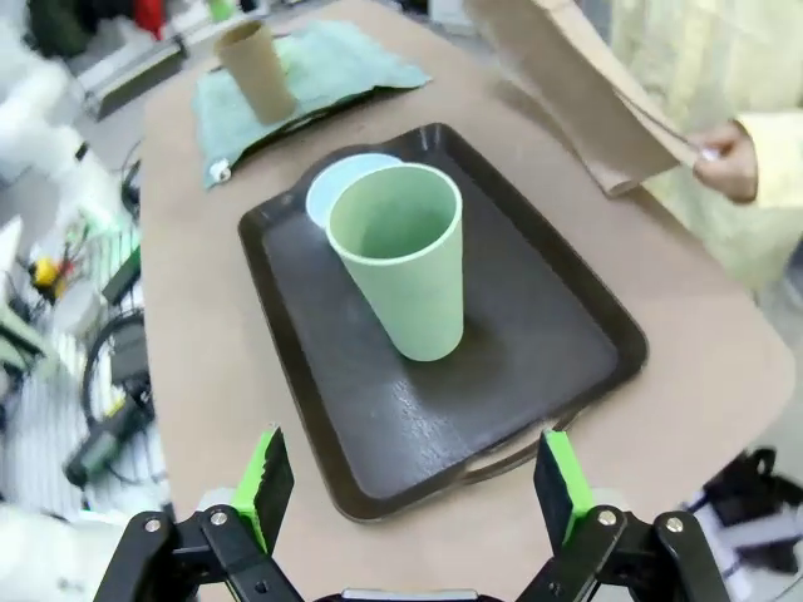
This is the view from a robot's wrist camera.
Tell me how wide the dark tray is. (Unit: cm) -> I'd say 28.7 cm.
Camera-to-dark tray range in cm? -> The depth is 38.5 cm.
